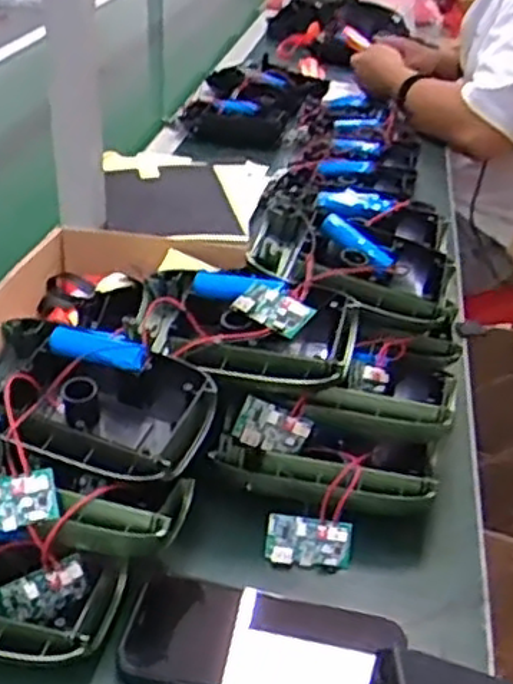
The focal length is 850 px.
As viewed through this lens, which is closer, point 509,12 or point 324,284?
point 324,284

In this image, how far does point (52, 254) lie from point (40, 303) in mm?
48

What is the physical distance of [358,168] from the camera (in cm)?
109.0

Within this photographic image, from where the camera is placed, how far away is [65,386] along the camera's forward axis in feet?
1.755

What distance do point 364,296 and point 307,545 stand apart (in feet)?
0.628

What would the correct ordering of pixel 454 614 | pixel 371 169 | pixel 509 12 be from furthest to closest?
pixel 509 12
pixel 371 169
pixel 454 614

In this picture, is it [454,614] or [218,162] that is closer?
[454,614]

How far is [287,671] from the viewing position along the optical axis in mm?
508

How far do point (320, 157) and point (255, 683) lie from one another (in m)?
0.784

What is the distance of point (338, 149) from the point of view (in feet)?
3.762

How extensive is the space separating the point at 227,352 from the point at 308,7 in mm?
1470

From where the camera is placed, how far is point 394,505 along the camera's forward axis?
56.4 centimetres

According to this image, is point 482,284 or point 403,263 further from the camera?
point 482,284

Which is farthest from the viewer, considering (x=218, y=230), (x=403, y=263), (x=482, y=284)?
(x=482, y=284)

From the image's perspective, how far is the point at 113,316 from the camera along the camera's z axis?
0.735 metres

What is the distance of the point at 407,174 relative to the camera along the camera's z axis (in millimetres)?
1085

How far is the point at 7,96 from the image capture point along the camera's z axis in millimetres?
1574

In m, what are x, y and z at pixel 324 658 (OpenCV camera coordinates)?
(0.042, 0.193, 0.506)

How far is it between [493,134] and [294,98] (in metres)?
0.314

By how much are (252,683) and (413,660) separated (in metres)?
0.171

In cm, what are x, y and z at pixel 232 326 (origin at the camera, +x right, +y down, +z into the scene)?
(-1.7, -1.1, 59.4)

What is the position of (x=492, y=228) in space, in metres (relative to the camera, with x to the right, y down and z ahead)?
(0.397, -0.190, 1.462)

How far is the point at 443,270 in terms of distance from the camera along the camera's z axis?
681 mm
